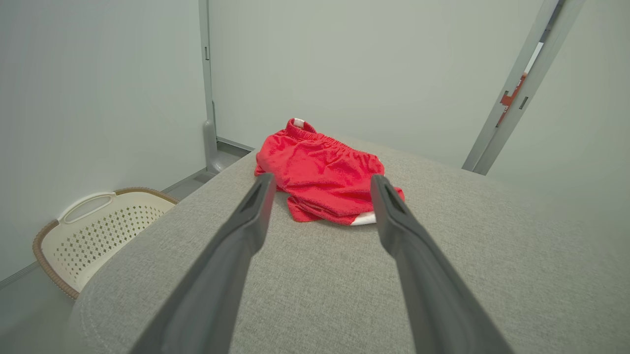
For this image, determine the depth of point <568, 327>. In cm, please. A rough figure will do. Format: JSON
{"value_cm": 21}
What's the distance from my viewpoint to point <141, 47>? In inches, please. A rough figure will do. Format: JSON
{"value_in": 20}
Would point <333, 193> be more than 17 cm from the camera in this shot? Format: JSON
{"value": true}
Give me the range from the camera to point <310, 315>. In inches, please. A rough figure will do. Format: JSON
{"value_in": 8}
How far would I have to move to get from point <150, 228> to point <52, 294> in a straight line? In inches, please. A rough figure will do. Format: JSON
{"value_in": 18}
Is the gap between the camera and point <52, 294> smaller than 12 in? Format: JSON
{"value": false}
